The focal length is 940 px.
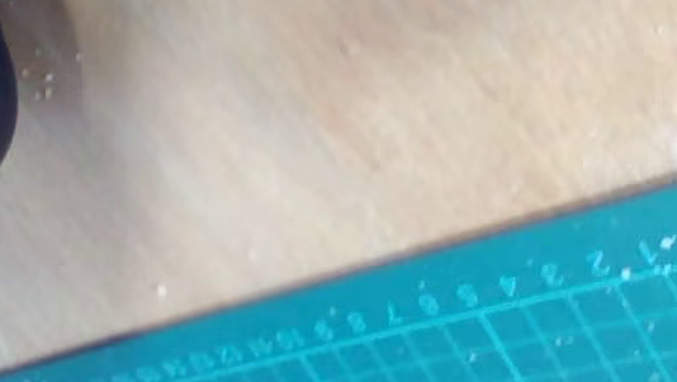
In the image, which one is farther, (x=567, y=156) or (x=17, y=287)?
(x=17, y=287)

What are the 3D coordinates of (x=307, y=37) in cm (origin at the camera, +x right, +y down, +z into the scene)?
(-0.9, -4.8, 29.5)

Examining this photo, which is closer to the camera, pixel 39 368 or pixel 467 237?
pixel 467 237

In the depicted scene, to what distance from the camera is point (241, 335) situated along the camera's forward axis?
36.2 centimetres

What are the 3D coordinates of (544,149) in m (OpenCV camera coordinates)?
(0.061, -0.013, 0.290)

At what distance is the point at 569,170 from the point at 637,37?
45 mm

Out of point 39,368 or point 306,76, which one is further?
point 39,368

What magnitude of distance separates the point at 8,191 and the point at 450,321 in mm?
180

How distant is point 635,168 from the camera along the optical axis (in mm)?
284

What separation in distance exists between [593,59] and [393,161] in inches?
2.71

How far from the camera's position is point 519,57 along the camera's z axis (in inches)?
10.96

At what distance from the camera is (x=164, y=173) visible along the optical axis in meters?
0.339

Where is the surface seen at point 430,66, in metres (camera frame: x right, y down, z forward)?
(0.028, -0.038, 0.288)

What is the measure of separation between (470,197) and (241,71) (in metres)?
0.084

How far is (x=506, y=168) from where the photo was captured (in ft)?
0.973

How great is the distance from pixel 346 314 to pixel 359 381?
0.030 metres

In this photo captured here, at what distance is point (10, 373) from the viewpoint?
420 mm

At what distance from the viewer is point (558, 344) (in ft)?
1.046

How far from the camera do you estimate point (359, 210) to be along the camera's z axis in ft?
1.051

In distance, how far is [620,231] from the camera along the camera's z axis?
0.959ft

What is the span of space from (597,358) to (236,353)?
0.434ft
